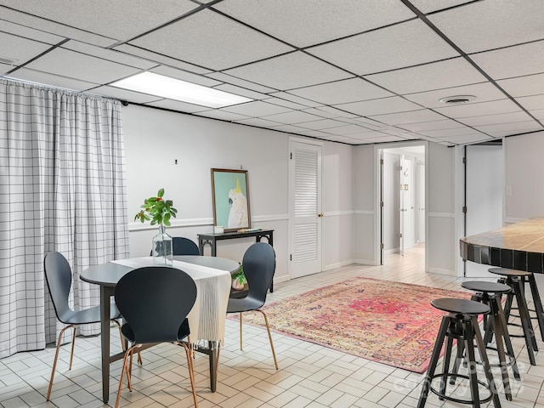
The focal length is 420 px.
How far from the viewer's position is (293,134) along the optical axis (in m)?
6.59

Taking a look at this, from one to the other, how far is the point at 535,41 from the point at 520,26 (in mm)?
307

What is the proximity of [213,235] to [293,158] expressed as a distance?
221cm

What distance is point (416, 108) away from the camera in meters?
4.39

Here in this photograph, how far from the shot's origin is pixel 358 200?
8.11m

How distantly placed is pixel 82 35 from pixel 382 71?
2058mm

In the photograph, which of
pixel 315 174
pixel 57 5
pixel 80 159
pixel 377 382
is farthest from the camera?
pixel 315 174

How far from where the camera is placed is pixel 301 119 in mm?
5227

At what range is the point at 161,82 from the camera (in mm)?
3654

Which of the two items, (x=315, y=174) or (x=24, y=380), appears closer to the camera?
(x=24, y=380)

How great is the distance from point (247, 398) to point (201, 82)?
98.0 inches

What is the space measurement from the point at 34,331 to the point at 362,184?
19.7 ft

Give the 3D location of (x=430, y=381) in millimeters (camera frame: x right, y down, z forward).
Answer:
(947, 1059, 2490)

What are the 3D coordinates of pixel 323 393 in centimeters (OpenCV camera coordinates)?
(36, 132, 290)

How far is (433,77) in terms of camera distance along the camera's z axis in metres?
3.26

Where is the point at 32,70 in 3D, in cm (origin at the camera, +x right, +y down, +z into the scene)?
(-186, -104, 324)

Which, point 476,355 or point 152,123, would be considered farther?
point 152,123

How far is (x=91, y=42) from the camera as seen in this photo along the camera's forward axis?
2605mm

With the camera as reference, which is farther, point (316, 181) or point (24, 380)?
point (316, 181)

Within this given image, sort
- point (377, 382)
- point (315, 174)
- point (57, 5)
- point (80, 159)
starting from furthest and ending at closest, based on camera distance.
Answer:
point (315, 174), point (80, 159), point (377, 382), point (57, 5)

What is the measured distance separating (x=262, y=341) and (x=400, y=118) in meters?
3.04

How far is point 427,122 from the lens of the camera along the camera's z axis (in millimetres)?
5195

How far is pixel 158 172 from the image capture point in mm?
4688
